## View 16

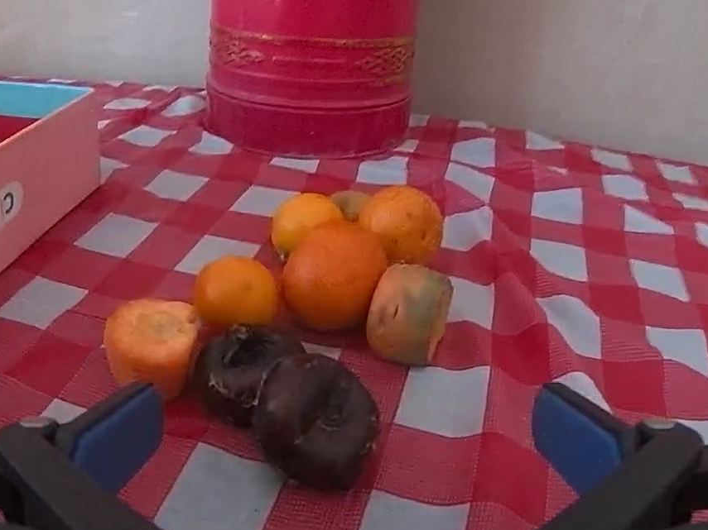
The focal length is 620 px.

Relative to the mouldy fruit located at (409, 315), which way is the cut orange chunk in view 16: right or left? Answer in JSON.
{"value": "left"}

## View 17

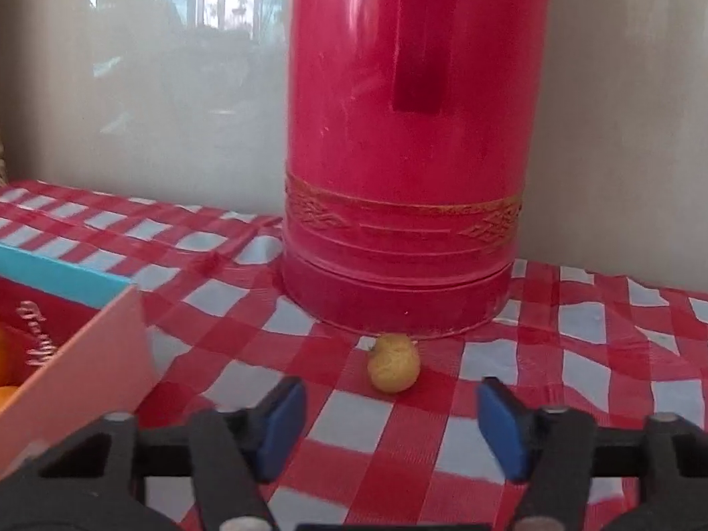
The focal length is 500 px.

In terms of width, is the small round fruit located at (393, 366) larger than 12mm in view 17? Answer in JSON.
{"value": true}

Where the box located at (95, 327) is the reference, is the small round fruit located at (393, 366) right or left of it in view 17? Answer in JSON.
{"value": "right"}

